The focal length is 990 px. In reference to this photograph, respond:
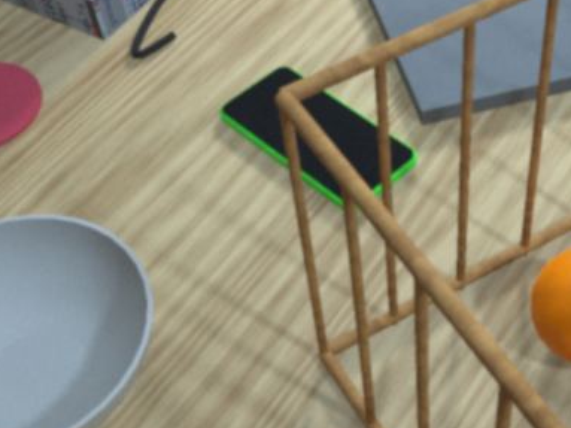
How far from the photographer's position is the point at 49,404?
591mm

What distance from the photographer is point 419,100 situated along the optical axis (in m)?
0.706

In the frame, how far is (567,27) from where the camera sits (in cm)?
75.5

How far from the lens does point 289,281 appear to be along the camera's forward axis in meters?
0.634

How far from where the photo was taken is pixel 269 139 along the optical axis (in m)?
0.706

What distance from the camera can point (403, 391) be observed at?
0.572 m

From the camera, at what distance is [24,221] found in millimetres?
615
